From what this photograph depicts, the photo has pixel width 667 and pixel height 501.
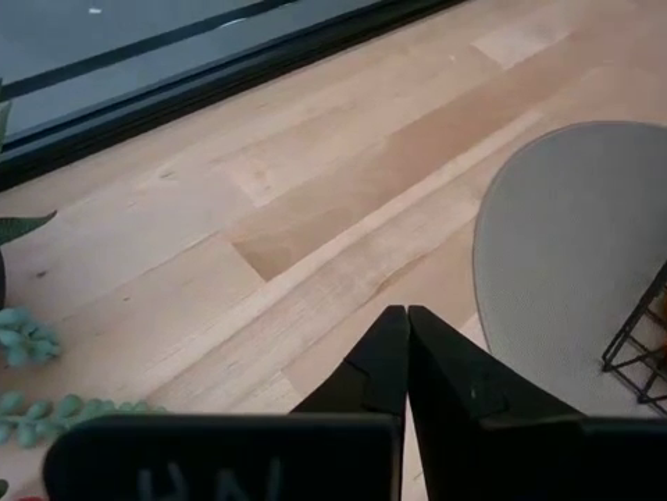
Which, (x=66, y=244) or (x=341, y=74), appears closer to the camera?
(x=66, y=244)

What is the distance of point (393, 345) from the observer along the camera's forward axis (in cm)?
8.1

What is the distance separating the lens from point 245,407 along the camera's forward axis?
0.235 meters

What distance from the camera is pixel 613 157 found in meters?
0.374

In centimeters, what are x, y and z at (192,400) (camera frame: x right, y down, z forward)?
(-7.2, 7.7, 23.4)

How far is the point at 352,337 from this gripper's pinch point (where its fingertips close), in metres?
0.156

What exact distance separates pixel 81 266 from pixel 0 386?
0.071 meters

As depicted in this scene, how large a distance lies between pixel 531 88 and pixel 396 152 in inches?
6.82

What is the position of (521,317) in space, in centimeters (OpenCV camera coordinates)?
(12.0, 4.3, 27.9)

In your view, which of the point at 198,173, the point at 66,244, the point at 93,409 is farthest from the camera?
the point at 198,173

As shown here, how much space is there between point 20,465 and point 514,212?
12.84 inches

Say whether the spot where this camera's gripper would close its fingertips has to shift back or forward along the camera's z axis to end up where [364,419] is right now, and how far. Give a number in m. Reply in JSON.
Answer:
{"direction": "back", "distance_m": 0.072}

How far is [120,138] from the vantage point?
318 millimetres

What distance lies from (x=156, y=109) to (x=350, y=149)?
142 mm

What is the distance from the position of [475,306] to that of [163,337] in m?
0.187

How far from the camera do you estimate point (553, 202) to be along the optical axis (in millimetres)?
337

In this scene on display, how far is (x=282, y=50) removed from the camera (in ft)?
1.240

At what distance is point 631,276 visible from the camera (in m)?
0.307

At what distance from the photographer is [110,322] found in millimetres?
251

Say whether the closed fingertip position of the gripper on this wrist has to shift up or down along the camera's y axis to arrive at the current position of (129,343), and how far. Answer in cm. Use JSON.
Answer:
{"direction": "down", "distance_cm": 2.9}

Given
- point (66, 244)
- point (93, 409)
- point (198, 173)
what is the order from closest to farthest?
point (93, 409)
point (66, 244)
point (198, 173)

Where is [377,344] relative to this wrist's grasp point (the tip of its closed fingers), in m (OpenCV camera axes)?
(-0.009, -0.003, -0.026)

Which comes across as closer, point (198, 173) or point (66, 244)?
point (66, 244)

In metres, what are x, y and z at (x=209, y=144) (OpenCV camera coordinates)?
(-0.089, -0.076, 0.330)

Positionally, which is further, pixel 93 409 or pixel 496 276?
pixel 496 276

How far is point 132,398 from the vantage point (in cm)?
23.1

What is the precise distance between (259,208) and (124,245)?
8.5 cm
